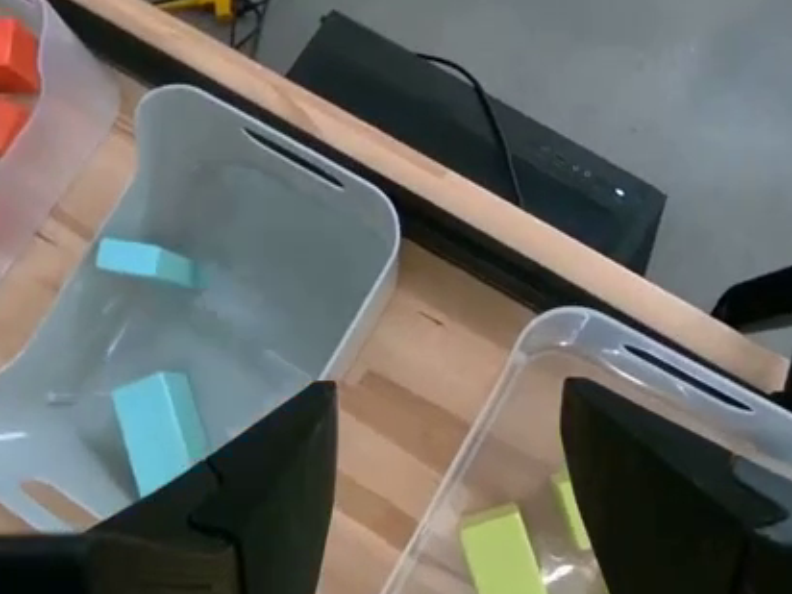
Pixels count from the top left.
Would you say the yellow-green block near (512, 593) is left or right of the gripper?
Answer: right
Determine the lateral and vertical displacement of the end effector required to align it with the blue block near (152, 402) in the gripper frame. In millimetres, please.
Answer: left by 133 / down by 102
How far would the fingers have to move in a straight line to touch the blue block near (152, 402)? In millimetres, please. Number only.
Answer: 242
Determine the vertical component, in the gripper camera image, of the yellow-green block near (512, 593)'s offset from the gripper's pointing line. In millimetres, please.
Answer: down by 167
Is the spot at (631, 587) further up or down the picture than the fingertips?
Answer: down
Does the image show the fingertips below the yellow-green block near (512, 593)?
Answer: no
